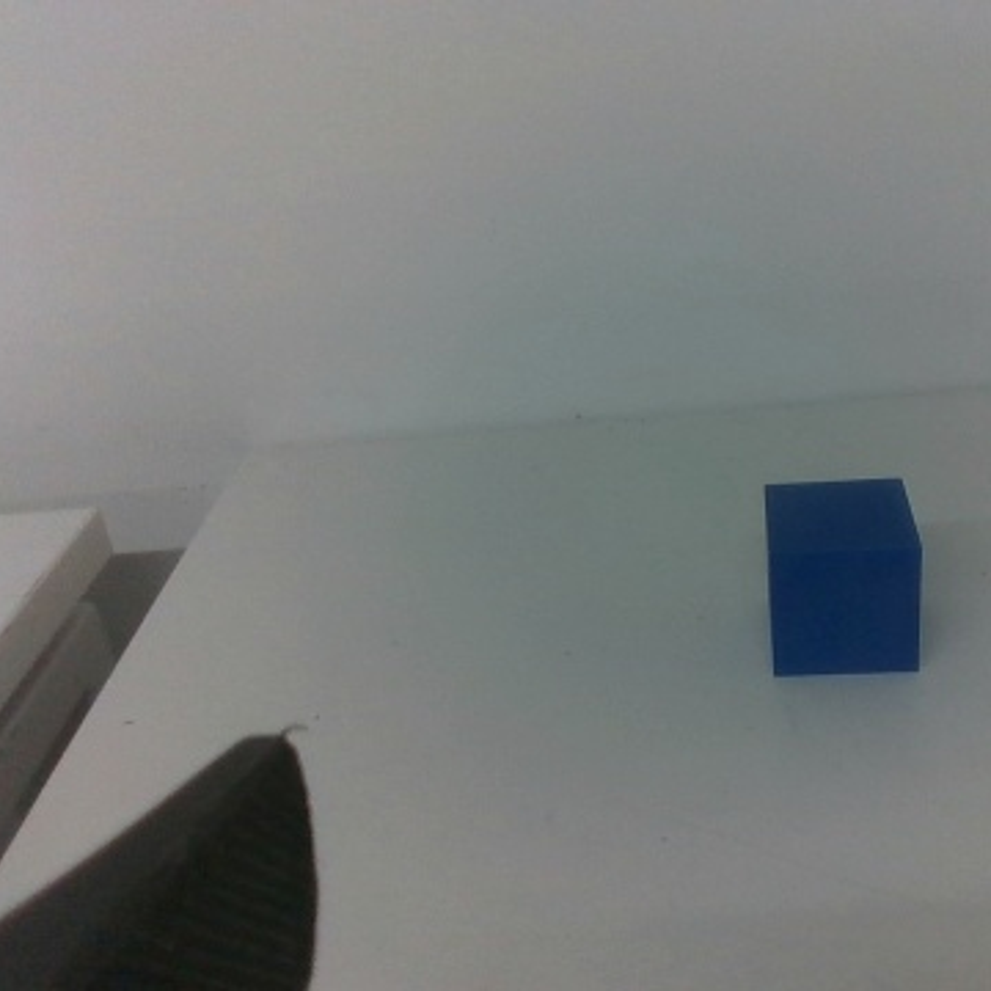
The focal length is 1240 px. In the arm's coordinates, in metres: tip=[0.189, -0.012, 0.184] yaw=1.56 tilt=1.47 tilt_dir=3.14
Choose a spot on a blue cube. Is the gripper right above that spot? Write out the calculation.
Blue cube: at (840, 576)
Going straight down, the gripper lands: below the image
Gap right in the image ~ 0.050 m
Gap up in the image ~ 0.255 m
Image right, in the arm's axes = (cos(yaw), sin(yaw)) = (cos(1.56), sin(1.56)) = (0.011, 1.000)
Image up, in the arm's axes = (-sin(yaw), cos(yaw)) = (-1.000, 0.011)
Move = gap right * image right + gap up * image up = 0.050 * (0.011, 1.000) + 0.255 * (-1.000, 0.011) = (-0.254, 0.053) m
Goal = tip + move = (0.189, -0.012) + (-0.254, 0.053) = (-0.065, 0.041) m
Distance to move = sqrt((-0.254)**2 + 0.053**2) = 0.259 m
Lined up (within 0.02 m)? 0.259 >= 0.02, so no
